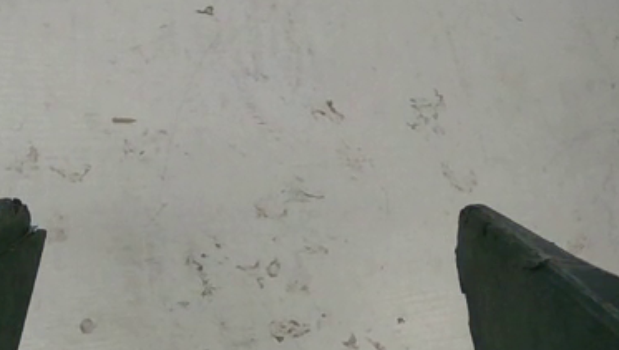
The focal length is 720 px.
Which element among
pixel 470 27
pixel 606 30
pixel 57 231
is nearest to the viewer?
pixel 57 231

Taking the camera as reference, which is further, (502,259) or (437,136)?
(437,136)

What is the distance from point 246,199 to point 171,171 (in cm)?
4.3

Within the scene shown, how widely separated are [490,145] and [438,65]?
6.2 cm

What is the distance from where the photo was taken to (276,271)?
0.381 metres

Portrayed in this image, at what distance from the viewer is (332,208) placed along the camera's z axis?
409mm

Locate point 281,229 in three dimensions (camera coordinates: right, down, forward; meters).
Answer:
(-0.016, 0.029, 0.392)

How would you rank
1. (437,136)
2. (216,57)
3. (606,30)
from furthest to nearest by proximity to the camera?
(606,30), (437,136), (216,57)

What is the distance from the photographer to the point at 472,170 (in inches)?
18.04

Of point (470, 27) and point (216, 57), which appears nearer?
point (216, 57)

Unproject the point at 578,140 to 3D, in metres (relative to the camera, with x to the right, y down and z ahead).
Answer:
(0.185, -0.025, 0.505)

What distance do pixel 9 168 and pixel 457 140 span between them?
0.269 meters

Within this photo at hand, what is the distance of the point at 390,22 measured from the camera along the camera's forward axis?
48.0 centimetres

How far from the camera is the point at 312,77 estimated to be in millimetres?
439

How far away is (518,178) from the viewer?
470mm

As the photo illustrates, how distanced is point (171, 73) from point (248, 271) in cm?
11.9

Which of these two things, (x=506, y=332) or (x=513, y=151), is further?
(x=513, y=151)

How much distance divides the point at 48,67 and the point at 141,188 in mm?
83

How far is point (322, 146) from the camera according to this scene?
0.422 metres

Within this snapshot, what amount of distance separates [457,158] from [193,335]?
0.203 metres

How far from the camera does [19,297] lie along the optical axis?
0.136 m

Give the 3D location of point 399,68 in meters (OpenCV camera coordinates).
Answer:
(0.057, -0.069, 0.467)

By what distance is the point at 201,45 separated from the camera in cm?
41.6
